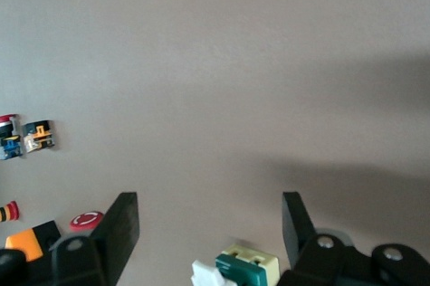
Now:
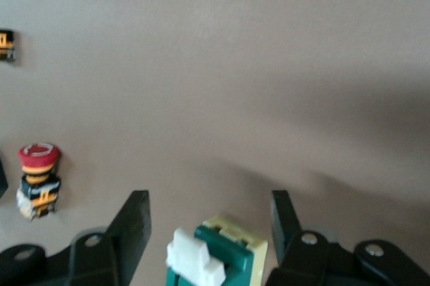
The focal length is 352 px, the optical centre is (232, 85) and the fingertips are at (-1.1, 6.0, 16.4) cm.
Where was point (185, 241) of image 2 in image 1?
[202, 270]
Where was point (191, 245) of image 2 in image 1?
[206, 272]
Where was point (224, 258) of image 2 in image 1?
[240, 278]
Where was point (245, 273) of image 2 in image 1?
out of view
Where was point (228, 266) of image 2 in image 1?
[246, 284]
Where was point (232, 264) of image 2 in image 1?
[248, 282]
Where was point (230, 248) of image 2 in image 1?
[244, 269]
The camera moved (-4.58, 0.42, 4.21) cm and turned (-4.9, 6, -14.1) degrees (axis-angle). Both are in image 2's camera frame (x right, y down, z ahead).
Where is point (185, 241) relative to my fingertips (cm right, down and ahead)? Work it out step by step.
Match in image 1: (202, 270)
Lens distortion: small
With the camera's turn undone = (202, 270) rotated by (4.9, -6, 14.1) degrees = (127, 220)
Disparity in x = 127 - 185 = -58 px
Pixels from centre = 127 - 232 = -105 px
Depth = (focal length * move right - pixels from centre * move ahead) / disparity = (352 * (-4.58) - (-105) * 4.21) / (-58) = (-1612.16 - (-442.05)) / (-58) = -1170.11 / (-58) = 20.2 cm
Right of the camera = (x - centre x) * depth / focal length = (185 - 232) * 20.2 / 352 = -2.7 cm
Down from the camera = (y - centre y) * depth / focal length = (241 - 85) * 20.2 / 352 = 9.0 cm
Offset = (right, down, depth) - fingertips = (-2.7, 9.0, 20.2) - (-1.1, 6.0, 16.4) = (-1.6, 3.0, 3.8) cm
Would the fingertips close on that exact spot? no
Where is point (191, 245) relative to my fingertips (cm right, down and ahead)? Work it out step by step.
Match in image 1: (206, 272)
Lens distortion: small
With the camera's turn undone = (206, 272) rotated by (4.9, -6, 14.1) degrees = (130, 222)
Disparity in x = 130 - 191 = -61 px
Pixels from centre = 130 - 232 = -102 px
Depth = (focal length * move right - pixels from centre * move ahead) / disparity = (352 * (-4.58) - (-102) * 4.21) / (-61) = (-1612.16 - (-429.42)) / (-61) = -1182.74 / (-61) = 19.4 cm
Right of the camera = (x - centre x) * depth / focal length = (191 - 232) * 19.4 / 352 = -2.3 cm
Down from the camera = (y - centre y) * depth / focal length = (245 - 85) * 19.4 / 352 = 8.8 cm
Offset = (right, down, depth) - fingertips = (-2.3, 8.8, 19.4) - (-1.1, 6.0, 16.4) = (-1.2, 2.8, 3.0) cm
Would the fingertips close on that exact spot? no
